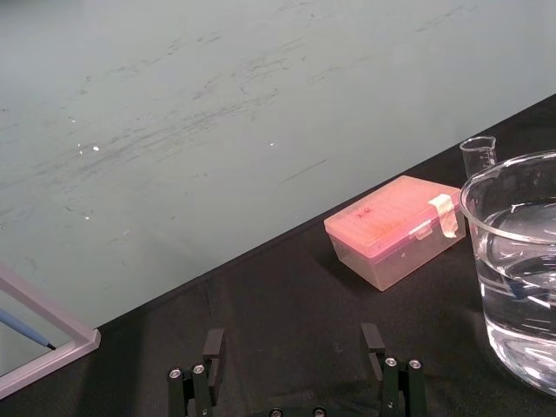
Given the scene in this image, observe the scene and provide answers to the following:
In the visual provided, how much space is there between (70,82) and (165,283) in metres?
0.399

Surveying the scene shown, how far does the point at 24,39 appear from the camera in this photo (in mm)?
485

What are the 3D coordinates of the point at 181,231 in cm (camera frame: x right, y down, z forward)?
(-19.6, 4.5, 67.9)

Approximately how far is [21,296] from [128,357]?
0.393 feet

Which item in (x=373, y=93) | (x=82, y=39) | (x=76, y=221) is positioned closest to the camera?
(x=82, y=39)

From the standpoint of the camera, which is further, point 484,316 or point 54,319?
point 54,319

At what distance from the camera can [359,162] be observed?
2.491 feet

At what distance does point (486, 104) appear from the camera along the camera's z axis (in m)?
0.822

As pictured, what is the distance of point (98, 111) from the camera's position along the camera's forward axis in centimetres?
55.0

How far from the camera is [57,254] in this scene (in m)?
0.609

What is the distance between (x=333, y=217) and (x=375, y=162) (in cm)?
48.8

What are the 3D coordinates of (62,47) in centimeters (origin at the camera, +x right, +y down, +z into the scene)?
(-32.2, -23.9, 50.4)

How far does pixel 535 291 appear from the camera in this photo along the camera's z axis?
0.542 feet

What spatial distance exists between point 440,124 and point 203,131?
0.541 meters

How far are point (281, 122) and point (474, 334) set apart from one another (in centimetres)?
51.8

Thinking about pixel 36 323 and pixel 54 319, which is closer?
pixel 54 319

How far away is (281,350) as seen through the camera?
0.289 meters

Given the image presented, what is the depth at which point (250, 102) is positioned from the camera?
63.5 cm

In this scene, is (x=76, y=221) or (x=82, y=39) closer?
(x=82, y=39)

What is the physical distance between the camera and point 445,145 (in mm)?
815

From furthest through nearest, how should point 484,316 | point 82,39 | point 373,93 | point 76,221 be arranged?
1. point 373,93
2. point 76,221
3. point 82,39
4. point 484,316

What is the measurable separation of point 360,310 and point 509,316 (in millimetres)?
123

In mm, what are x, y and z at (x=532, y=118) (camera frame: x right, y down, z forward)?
(365, -131, 494)
